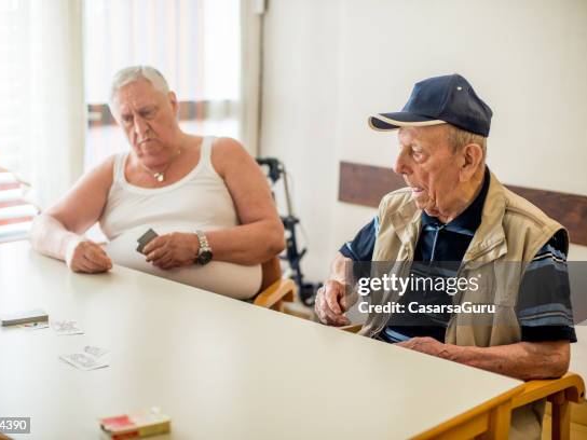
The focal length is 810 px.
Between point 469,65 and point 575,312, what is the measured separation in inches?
44.1

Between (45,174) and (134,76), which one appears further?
(45,174)

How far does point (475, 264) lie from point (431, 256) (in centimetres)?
17

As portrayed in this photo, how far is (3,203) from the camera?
3452 mm

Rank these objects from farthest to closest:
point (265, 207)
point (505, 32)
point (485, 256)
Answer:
point (505, 32) → point (265, 207) → point (485, 256)

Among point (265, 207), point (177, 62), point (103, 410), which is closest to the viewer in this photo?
point (103, 410)

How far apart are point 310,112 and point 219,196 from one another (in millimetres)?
1680

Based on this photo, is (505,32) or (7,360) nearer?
(7,360)

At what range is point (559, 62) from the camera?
320 centimetres

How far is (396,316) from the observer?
7.37ft

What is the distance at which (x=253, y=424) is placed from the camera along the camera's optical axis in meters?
1.48

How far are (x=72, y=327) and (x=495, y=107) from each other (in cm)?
212

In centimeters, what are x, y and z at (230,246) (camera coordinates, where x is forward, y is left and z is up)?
(269, 21, -9)

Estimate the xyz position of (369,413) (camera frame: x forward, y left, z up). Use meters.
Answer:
(1.53, -0.14, -0.36)

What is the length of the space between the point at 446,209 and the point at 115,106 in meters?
1.33

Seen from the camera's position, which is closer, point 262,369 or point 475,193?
point 262,369

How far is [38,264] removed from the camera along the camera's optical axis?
2584 mm

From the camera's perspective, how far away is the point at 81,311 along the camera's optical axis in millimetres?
2134

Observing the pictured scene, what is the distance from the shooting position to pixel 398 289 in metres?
2.25

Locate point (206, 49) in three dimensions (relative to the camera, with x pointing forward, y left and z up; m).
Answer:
(4.26, 0.45, 0.89)

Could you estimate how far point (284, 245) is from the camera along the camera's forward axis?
9.23 ft

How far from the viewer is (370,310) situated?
231cm

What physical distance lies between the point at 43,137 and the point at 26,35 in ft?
1.41
